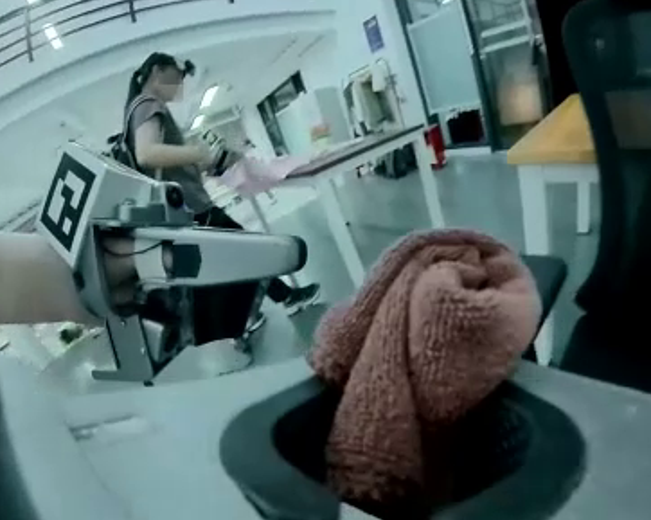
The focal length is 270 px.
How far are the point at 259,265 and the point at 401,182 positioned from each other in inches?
121.21

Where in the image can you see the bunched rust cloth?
[427, 362]

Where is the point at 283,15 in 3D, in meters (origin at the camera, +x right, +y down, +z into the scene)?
(-0.787, -3.162, 2.884)

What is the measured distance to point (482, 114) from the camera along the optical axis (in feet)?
8.23

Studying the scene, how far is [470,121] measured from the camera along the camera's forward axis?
2.83 m

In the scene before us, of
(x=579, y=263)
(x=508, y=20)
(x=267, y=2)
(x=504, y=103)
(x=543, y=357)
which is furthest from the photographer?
(x=267, y=2)

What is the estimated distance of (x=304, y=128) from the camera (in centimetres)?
440.2

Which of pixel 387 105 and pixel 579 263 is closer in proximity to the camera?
pixel 579 263

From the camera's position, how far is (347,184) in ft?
12.57

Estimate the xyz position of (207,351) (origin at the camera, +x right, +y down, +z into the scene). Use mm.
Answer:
(-722, 556, 1688)

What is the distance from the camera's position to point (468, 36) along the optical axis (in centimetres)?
207.5

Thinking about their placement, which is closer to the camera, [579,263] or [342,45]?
[579,263]

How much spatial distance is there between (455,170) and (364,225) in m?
1.33

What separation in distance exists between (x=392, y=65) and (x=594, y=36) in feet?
11.21

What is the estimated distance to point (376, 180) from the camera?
345.9 centimetres

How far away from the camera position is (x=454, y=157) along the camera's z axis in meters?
3.09

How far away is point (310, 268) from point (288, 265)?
1920 millimetres

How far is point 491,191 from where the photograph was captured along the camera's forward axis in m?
1.88
